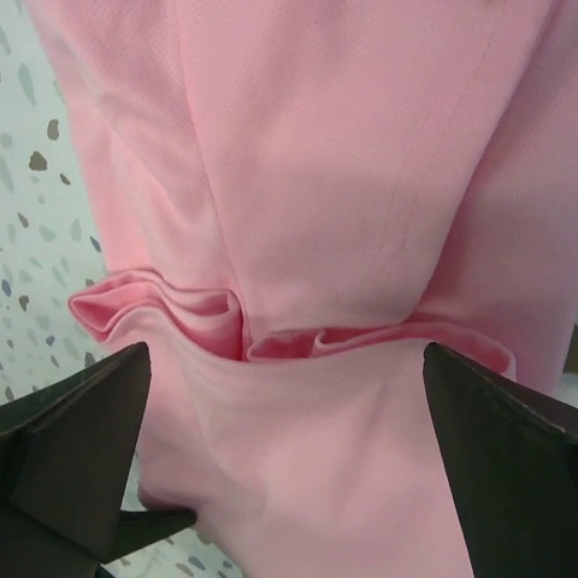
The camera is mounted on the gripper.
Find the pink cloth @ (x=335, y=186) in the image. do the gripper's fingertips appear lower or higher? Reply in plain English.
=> The gripper's fingertips are lower in the image.
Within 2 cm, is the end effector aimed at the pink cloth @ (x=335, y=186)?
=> no
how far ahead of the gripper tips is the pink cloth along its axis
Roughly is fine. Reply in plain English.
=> The pink cloth lies ahead of the gripper tips, along the gripper axis, by 4 cm.
